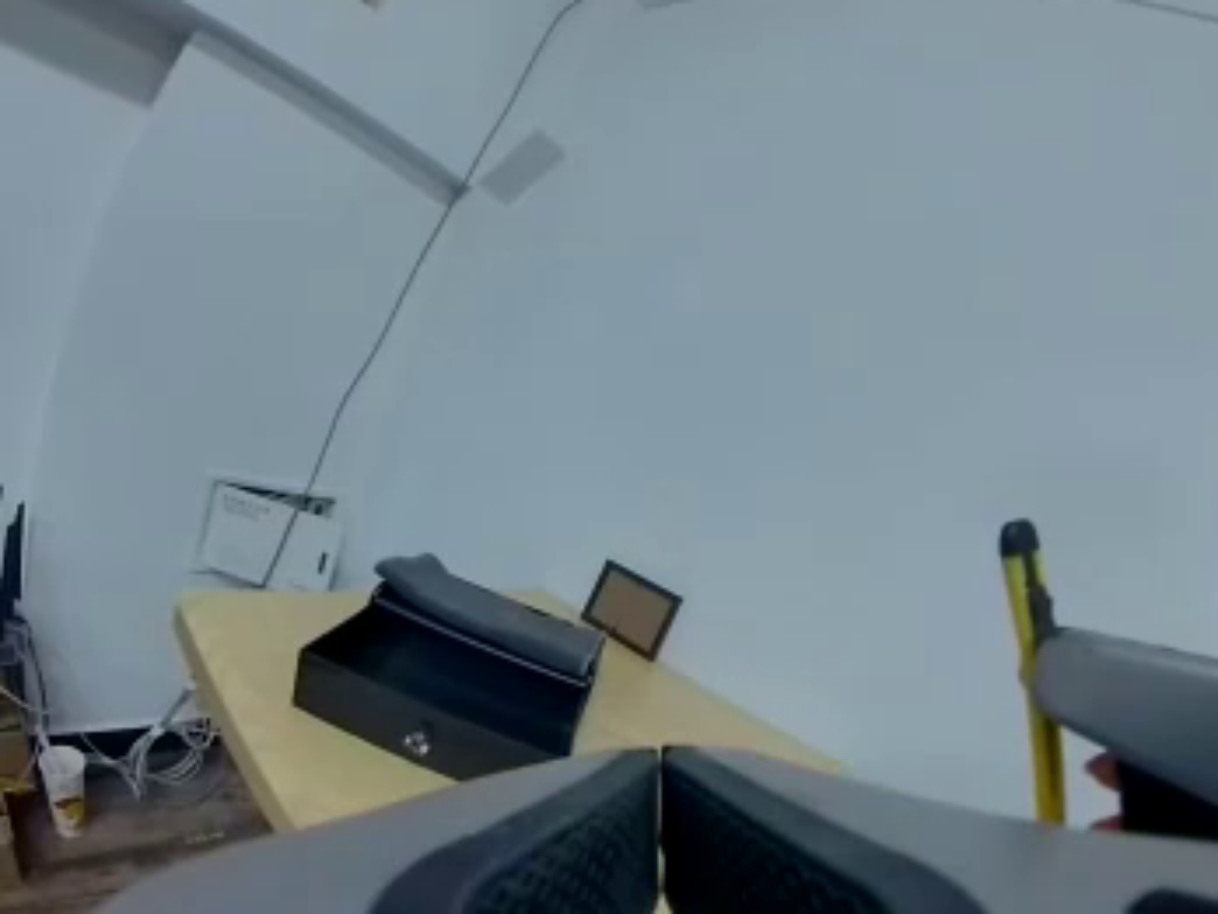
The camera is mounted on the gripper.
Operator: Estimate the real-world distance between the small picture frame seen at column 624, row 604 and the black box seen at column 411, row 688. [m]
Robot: ~0.406 m
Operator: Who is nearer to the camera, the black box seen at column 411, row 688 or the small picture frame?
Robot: the black box
